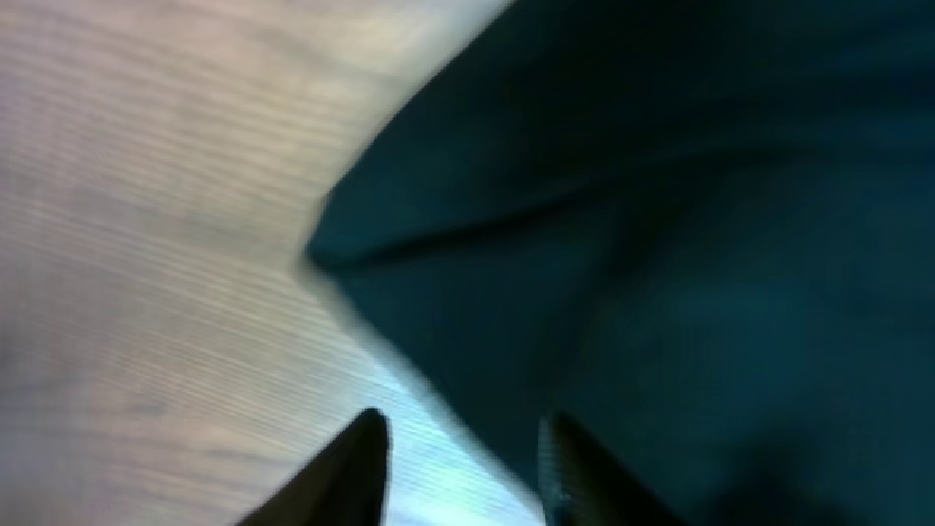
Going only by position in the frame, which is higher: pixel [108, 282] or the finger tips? pixel [108, 282]
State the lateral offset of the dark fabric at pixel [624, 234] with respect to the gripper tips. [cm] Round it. 4 to the right
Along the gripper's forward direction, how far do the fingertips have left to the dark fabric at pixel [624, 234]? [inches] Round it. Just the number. 2
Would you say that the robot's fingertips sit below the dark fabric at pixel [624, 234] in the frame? yes
